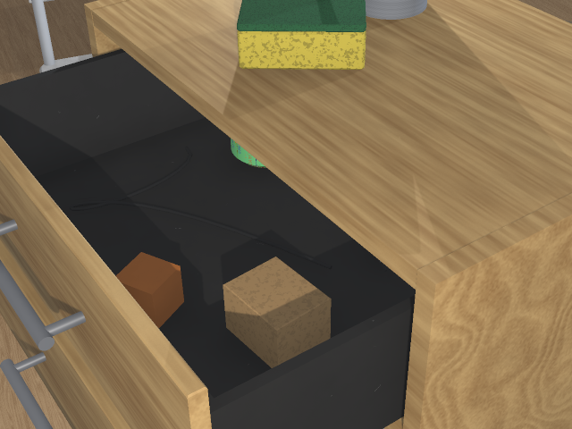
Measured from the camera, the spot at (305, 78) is 690 mm away.
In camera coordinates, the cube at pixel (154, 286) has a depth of 650 mm.
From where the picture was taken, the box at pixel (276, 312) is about 614 mm away.
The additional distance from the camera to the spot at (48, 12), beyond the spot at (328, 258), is 2945 mm.
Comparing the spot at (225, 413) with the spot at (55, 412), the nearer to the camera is the spot at (225, 413).
